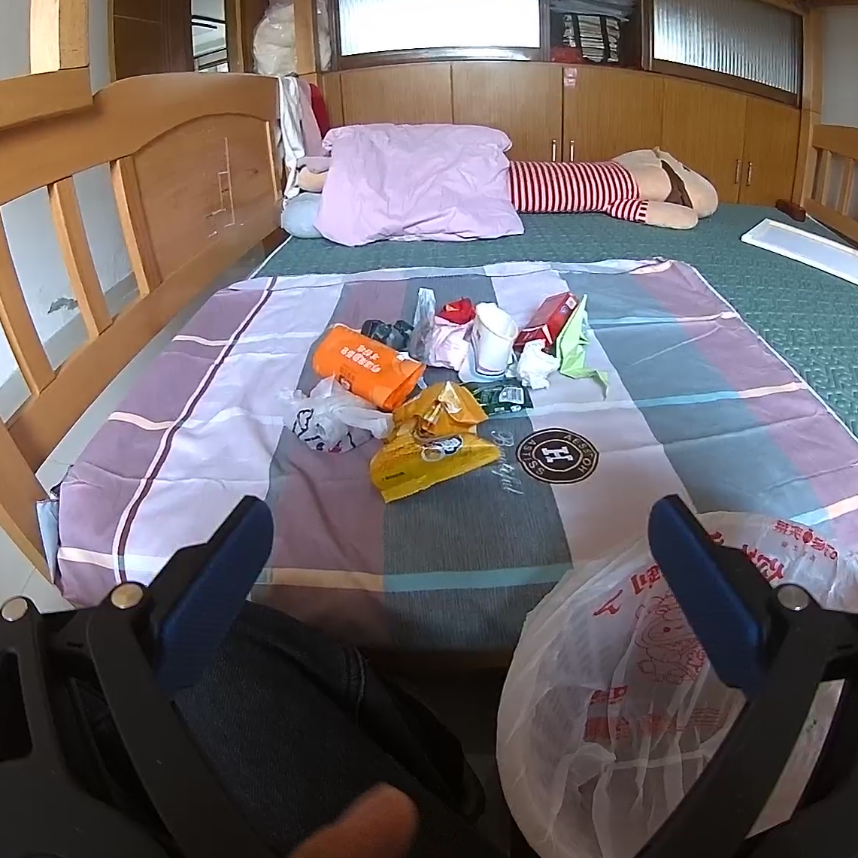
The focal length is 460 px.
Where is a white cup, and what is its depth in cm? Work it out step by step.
Pixel: (493, 338)
Edges: (486, 378), (498, 306)
Apparent size = sqrt((498 - 486)**2 + (378 - 306)**2) = 73 px
Actual size ~ 8.5 cm
Distance = focal length * actual size / apparent size = 460 * 8.5 / 73 = 53.6 cm
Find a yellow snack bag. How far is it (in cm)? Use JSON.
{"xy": [429, 462], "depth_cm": 38.4}
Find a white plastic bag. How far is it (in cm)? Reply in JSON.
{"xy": [642, 676], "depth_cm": 34.2}
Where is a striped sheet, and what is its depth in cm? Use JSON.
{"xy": [666, 377], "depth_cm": 56.2}
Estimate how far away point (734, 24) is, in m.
1.185
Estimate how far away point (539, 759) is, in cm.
20.7
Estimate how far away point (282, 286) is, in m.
0.846
